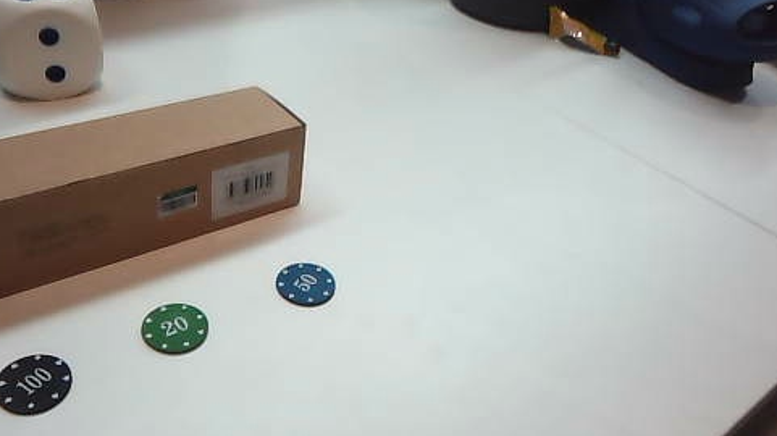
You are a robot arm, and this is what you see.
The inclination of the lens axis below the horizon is 37 degrees.
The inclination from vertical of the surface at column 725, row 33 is 3 degrees.
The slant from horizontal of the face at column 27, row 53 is 90 degrees.
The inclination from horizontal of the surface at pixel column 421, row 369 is 0 degrees.
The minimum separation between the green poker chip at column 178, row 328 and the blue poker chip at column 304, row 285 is 5.1 centimetres.
